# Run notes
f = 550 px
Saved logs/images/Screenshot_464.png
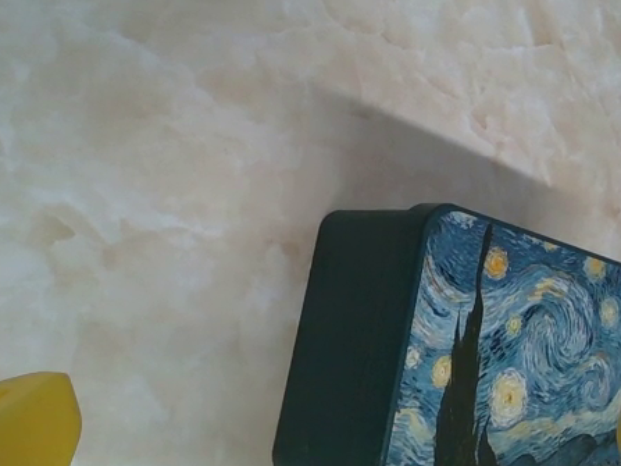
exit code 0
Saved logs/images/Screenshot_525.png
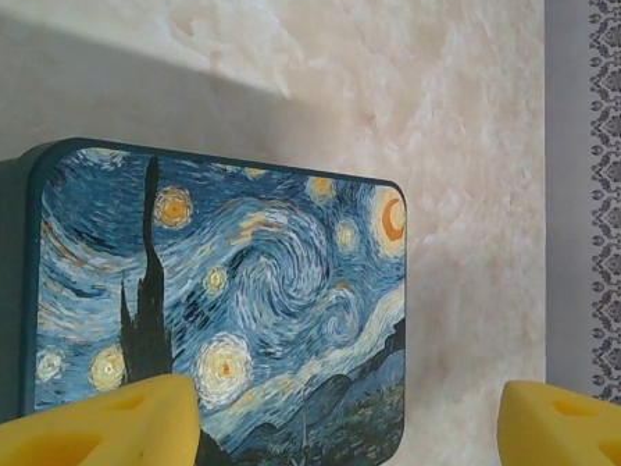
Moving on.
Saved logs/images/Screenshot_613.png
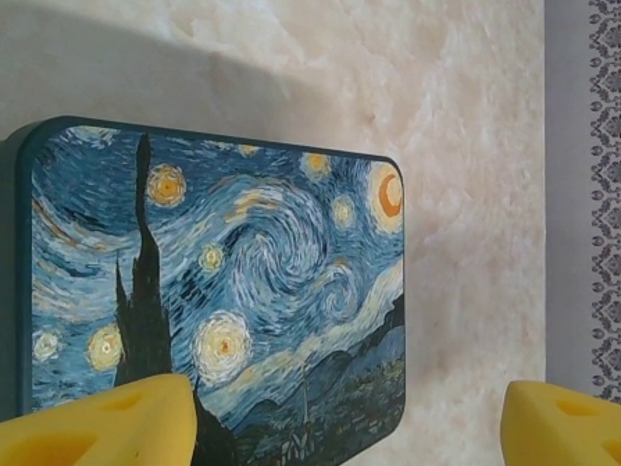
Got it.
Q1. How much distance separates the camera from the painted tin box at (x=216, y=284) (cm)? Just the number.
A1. 17.8

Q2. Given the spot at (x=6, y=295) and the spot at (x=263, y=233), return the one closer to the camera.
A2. spot at (x=6, y=295)

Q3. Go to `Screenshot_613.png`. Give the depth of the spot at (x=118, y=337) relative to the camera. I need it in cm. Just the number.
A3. 15.3

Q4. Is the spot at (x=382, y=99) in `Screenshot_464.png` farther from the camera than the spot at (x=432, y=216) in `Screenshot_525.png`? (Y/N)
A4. N

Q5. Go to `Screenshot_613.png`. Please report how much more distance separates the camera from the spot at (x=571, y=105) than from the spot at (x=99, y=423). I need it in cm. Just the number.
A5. 63.8

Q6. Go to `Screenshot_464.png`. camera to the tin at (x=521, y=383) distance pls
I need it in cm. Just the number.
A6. 22.2

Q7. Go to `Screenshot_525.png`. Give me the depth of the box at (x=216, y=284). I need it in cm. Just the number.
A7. 17.8

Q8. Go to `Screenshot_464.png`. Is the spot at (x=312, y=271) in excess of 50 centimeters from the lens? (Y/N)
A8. N

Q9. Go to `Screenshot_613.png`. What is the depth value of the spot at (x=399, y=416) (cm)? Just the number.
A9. 26.2

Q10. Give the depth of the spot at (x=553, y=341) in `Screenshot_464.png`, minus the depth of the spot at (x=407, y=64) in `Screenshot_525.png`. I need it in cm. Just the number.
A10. -17.9

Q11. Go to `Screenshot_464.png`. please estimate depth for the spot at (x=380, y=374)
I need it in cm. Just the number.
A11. 19.5

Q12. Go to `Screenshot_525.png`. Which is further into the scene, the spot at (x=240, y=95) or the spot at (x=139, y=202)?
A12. spot at (x=240, y=95)

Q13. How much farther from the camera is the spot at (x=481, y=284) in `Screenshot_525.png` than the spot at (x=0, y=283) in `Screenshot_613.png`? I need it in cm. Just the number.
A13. 37.2

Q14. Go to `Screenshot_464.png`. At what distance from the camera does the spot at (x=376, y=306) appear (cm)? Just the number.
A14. 20.5

